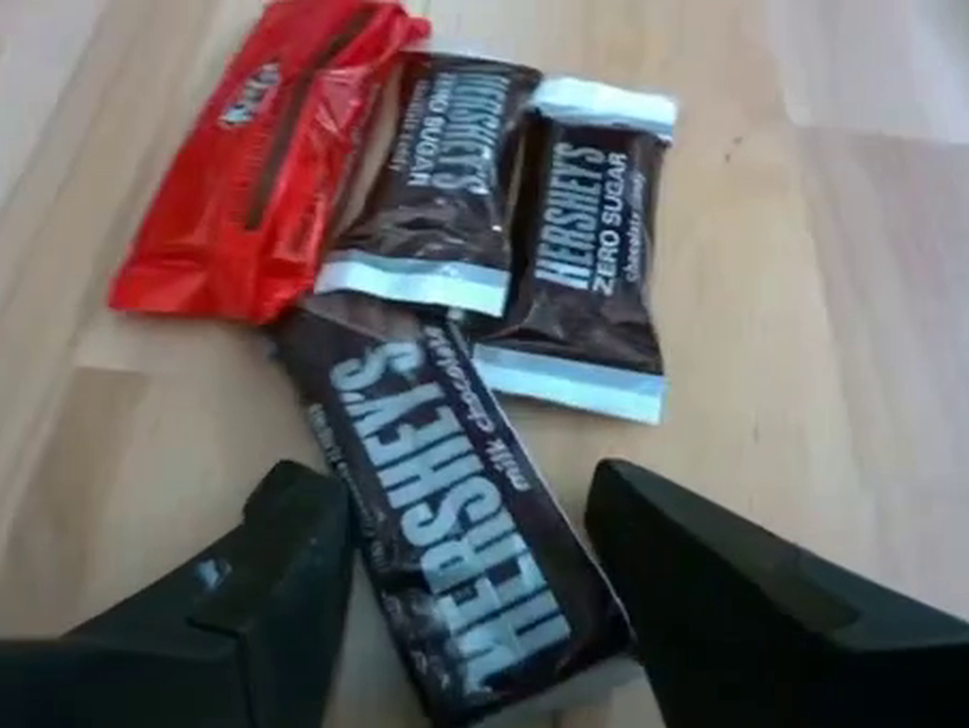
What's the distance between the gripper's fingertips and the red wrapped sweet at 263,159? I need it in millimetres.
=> 72 millimeters.
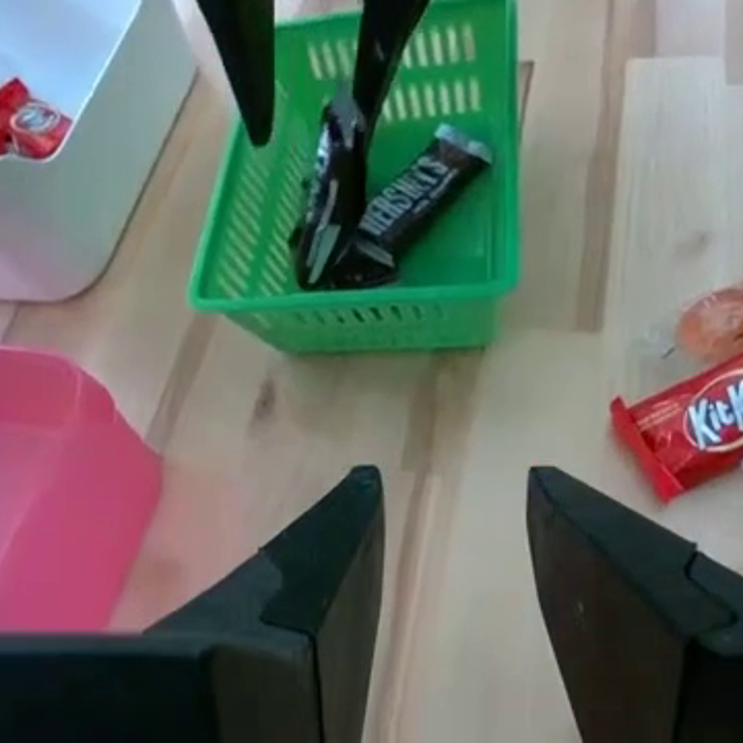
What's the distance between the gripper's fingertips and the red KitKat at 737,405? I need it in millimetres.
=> 147 millimeters.
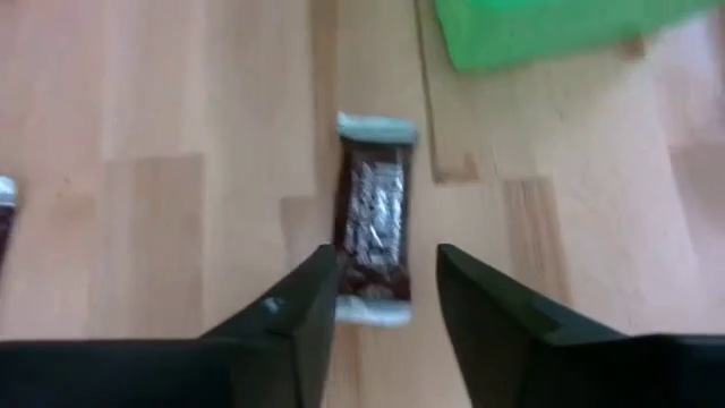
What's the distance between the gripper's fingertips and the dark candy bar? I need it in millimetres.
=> 22 millimeters.
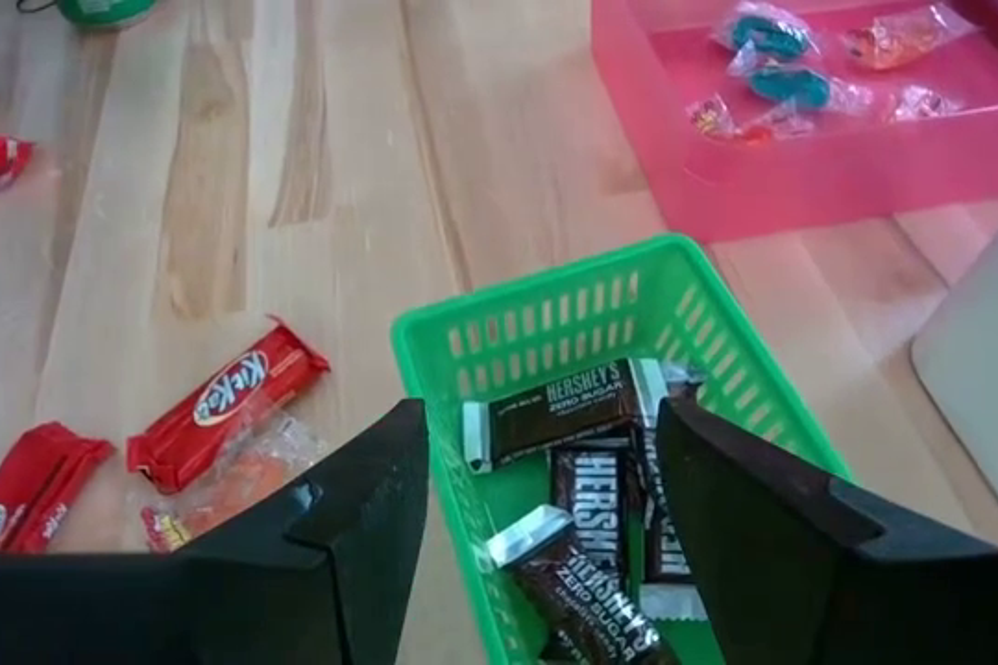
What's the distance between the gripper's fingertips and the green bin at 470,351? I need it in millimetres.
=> 114 millimeters.
